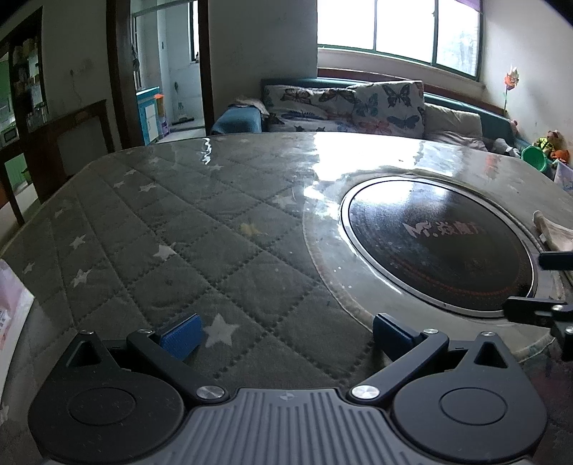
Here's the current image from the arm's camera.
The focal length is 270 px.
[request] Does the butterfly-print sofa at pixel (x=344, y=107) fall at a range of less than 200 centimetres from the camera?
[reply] Yes.
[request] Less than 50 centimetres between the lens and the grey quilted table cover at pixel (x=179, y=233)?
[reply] Yes.
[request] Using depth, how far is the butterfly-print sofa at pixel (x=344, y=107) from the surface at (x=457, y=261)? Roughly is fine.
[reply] 166 centimetres.
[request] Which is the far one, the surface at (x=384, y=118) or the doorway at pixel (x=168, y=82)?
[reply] The doorway at pixel (x=168, y=82).
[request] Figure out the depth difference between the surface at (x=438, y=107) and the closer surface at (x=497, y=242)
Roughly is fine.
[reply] 133 centimetres.
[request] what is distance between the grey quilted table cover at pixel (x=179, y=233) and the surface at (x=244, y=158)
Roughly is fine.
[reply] 20 centimetres.
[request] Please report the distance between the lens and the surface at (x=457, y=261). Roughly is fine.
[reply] 21 centimetres.
